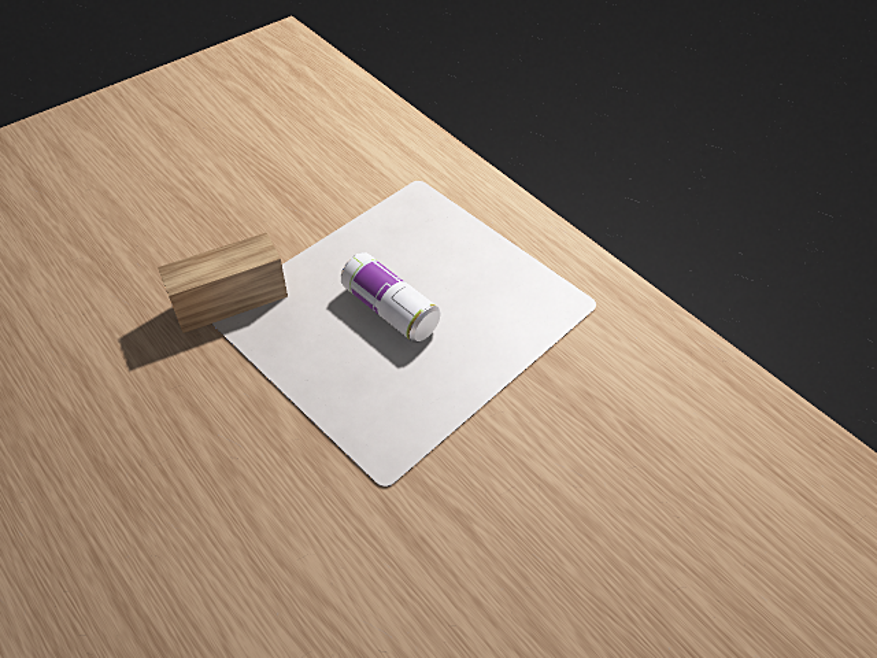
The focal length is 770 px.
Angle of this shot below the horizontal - 52 degrees
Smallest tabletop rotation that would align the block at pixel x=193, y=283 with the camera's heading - 60 degrees
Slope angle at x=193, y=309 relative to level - 90 degrees
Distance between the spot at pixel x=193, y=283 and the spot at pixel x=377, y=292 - 21.8 centimeters
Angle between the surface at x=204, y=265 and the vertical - 90 degrees
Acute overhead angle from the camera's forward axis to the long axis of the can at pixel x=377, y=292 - 48 degrees
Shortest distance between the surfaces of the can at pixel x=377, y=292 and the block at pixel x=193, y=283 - 7.0 centimeters
